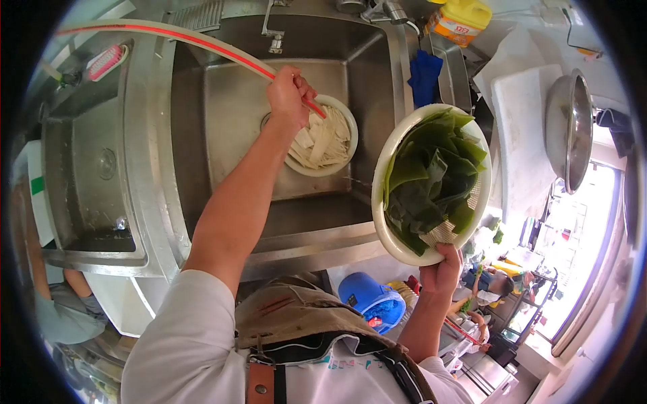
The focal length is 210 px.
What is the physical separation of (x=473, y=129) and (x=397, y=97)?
0.737ft

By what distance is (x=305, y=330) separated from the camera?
0.611 ft

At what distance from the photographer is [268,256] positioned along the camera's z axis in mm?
433

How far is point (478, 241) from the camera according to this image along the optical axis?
6.186ft

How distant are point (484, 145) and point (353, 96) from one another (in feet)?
1.57

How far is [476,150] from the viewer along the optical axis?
254mm

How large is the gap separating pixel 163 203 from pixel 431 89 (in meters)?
0.65

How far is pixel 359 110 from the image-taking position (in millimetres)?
619

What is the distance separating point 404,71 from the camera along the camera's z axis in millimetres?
419

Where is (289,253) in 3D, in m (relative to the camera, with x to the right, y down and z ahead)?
(-0.078, 0.126, 0.447)

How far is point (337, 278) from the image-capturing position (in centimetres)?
149.7

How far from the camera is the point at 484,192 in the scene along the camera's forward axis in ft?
0.97

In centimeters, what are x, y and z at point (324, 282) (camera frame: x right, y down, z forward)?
(-0.1, 23.7, 54.5)

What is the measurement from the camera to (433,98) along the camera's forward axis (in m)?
0.40

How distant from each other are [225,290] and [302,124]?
27.2 centimetres

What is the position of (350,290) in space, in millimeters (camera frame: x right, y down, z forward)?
(179, 663, 1354)
